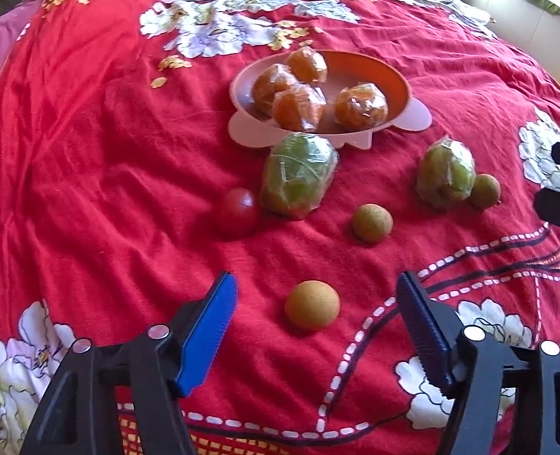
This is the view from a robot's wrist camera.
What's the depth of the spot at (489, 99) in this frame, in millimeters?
226 mm.
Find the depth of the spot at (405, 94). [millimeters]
The spot at (405, 94) sits about 212 mm away.
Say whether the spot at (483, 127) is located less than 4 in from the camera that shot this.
No
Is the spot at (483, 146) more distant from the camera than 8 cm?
Yes
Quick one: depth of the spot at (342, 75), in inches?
I'd estimate 9.7 in.
